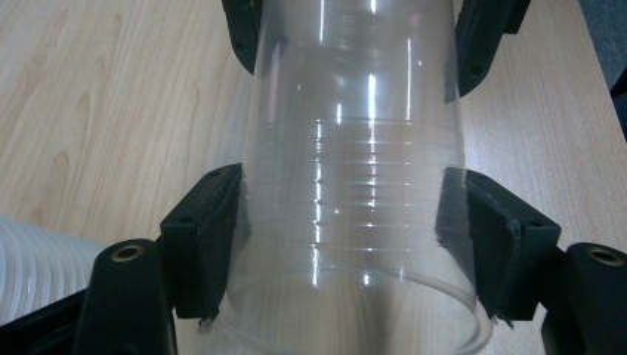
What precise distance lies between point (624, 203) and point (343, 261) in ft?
0.56

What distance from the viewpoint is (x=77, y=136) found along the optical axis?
22.9 cm

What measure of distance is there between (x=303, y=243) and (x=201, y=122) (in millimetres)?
168

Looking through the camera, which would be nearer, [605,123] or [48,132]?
[605,123]

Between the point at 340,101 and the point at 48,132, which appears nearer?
the point at 340,101

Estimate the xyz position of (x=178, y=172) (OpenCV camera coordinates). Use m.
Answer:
(-0.086, -0.004, 0.204)

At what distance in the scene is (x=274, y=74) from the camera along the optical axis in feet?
0.28

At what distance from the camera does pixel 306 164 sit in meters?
0.08

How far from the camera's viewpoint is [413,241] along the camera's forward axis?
7.3cm

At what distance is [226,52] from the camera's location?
239mm

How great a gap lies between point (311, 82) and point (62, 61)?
287 mm

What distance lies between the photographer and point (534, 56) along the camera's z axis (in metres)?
0.20

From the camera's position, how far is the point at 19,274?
10.3cm

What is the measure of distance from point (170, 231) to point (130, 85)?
8.61 inches

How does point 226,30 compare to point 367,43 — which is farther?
point 226,30

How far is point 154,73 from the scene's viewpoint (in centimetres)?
24.2

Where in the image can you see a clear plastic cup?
(355, 194)

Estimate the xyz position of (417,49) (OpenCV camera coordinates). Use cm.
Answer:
(2.7, -3.3, 8.2)
